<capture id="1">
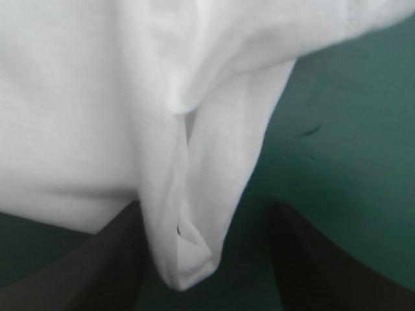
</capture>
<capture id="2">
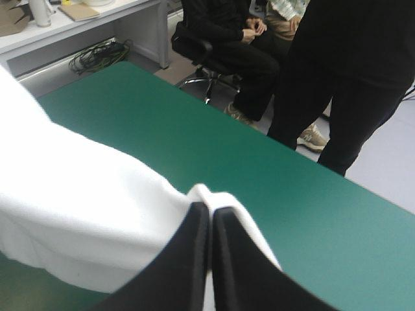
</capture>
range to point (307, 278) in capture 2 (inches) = 22
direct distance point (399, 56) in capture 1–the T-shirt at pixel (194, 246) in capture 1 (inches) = 4
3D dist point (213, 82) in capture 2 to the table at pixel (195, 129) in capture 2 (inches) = 55
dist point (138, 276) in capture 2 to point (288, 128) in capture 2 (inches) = 51
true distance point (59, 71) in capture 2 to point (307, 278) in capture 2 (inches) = 93
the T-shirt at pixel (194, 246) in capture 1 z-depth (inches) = 4
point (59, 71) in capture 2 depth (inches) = 95
